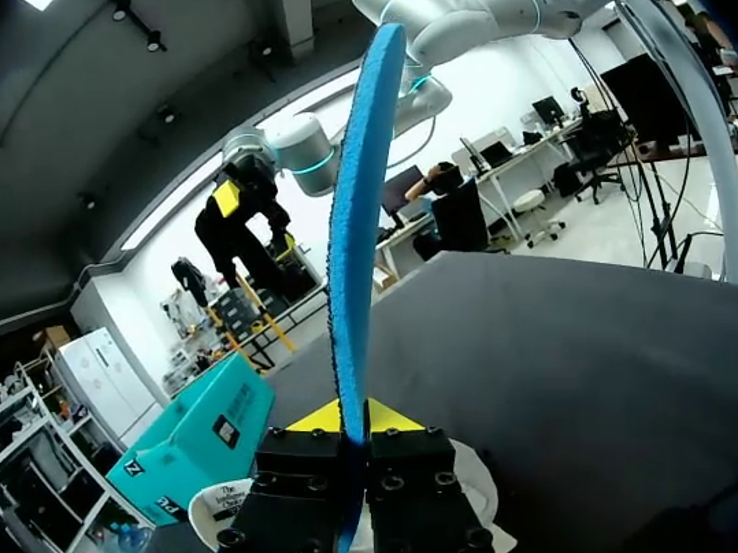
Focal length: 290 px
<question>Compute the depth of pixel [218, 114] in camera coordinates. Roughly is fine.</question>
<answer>2.5 meters</answer>
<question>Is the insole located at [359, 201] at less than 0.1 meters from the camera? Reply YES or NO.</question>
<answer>YES</answer>
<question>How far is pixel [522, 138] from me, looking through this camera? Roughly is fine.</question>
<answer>3.4 meters</answer>
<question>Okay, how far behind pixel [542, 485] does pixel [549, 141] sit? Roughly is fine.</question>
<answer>2.7 meters</answer>
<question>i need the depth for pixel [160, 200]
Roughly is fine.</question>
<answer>2.5 meters</answer>
